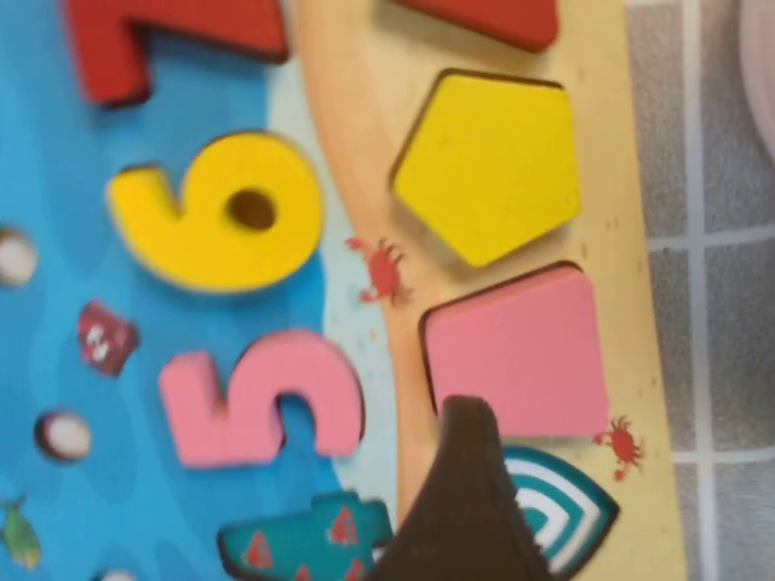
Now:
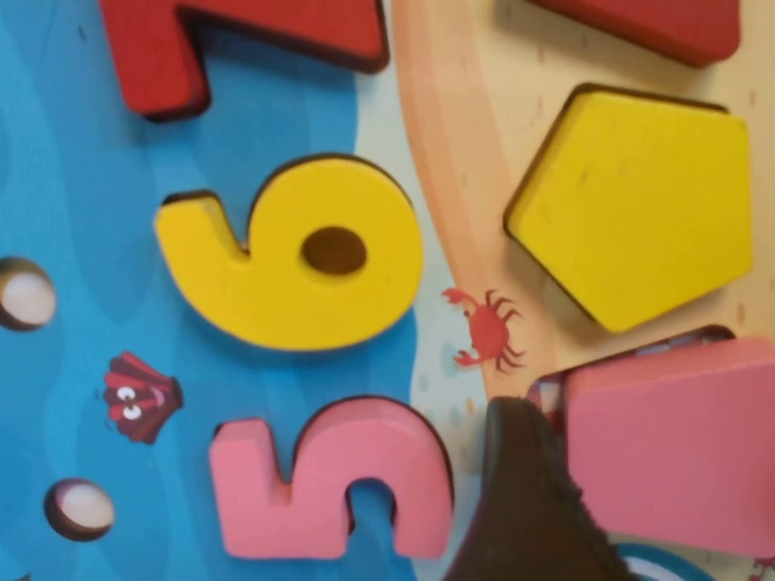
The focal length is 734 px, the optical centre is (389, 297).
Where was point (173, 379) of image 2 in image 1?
[132, 322]
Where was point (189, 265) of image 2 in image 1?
[137, 223]
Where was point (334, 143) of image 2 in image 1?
[250, 121]
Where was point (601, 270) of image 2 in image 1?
[465, 216]
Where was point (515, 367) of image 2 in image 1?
[406, 302]
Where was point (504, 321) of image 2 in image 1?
[395, 263]
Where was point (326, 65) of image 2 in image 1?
[241, 61]
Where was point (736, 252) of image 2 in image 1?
[570, 197]
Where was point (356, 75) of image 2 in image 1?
[266, 66]
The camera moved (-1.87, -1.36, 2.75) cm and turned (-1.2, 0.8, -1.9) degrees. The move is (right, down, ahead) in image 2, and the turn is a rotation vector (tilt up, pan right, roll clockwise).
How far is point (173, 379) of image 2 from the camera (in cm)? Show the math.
Same point in image 1: (132, 322)
Lens distortion: small
Without the rotation = (132, 322) rotated by (1.2, -0.8, 1.9) degrees = (120, 298)
Shift in y = 298 - 379 = -81 px
Pixels from centre = 298 - 297 = 1 px
Depth = (focal length * move down - pixels from centre * move ahead) / shift = (734 * (-1.36) - 1 * 2.75) / (-81) = (-998.24 - 2.75) / (-81) = -1000.99 / (-81) = 12.4 cm
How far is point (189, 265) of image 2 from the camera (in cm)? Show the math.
Same point in image 1: (137, 223)
Lens distortion: small
Without the rotation = (137, 223) rotated by (1.2, -0.8, 1.9) degrees = (128, 198)
Shift in y = 198 - 265 = -67 px
Pixels from centre = 198 - 297 = -99 px
Depth = (focal length * move down - pixels from centre * move ahead) / shift = (734 * (-1.36) - (-99) * 2.75) / (-67) = (-998.24 - (-272.25)) / (-67) = -725.99 / (-67) = 10.8 cm
